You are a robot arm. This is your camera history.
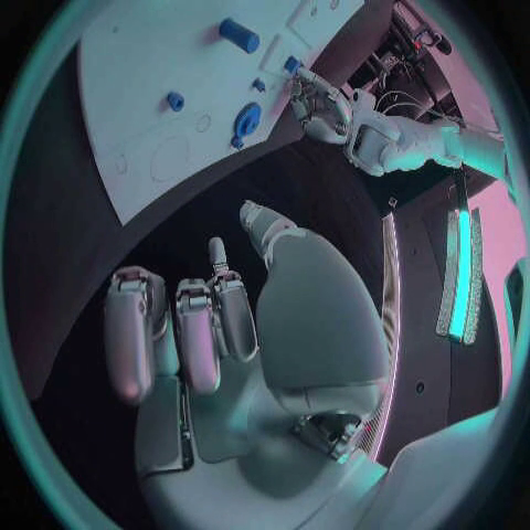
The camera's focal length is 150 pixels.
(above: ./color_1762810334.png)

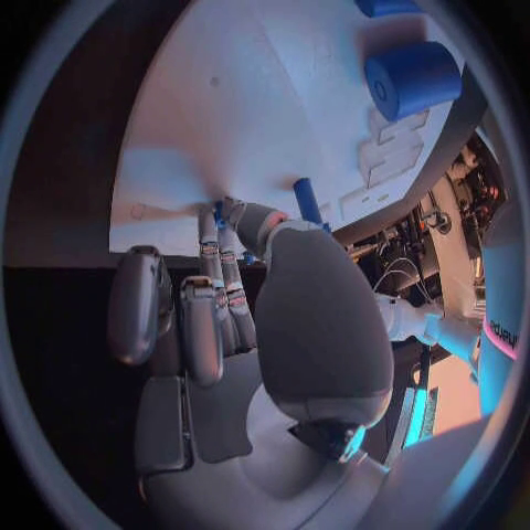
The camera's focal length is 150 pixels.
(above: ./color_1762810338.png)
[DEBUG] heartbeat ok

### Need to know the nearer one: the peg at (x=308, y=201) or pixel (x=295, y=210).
The peg at (x=308, y=201), by the look of it.

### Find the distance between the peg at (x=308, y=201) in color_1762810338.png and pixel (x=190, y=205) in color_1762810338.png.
Estimated: 10.4 cm.

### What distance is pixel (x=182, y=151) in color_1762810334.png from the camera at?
17.2 cm or so.

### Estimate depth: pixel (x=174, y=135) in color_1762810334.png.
It's about 13.9 cm away.

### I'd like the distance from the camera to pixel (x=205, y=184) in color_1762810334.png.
Looks like 33.0 cm.

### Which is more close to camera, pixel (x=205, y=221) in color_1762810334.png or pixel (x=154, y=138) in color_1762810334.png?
Pixel (x=154, y=138) in color_1762810334.png is closer to the camera.

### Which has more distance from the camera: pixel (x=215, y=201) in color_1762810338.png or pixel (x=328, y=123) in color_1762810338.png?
pixel (x=215, y=201) in color_1762810338.png

